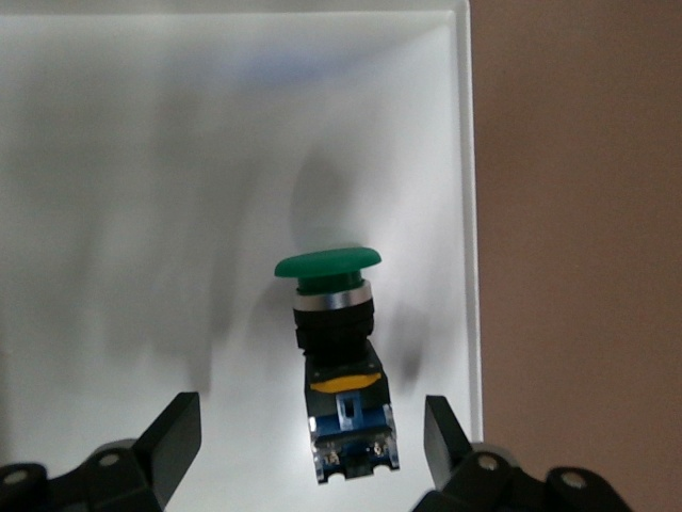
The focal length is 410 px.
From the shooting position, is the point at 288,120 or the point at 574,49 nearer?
the point at 288,120

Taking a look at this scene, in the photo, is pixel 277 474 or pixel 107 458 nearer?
pixel 107 458

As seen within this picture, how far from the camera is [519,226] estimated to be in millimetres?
195

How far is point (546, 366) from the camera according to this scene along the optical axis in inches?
8.06

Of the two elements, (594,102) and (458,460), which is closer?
(458,460)

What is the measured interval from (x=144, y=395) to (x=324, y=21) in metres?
0.17

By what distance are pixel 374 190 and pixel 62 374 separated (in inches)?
5.97

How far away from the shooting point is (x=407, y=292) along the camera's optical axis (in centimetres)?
18.1

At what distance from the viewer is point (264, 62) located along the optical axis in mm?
165

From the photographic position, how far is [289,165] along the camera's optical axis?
0.17 metres

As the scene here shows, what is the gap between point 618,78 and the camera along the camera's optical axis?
194mm

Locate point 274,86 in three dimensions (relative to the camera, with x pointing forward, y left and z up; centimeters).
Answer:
(16.7, 2.8, 6.9)

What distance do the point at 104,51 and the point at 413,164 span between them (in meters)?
0.13

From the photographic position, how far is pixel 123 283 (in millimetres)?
169

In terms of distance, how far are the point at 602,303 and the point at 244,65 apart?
20.1 cm

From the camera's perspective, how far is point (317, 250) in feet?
0.58

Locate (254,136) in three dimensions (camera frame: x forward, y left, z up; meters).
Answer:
(0.168, 0.036, 0.050)

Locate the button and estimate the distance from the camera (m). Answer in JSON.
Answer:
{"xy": [333, 353], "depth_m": 0.144}
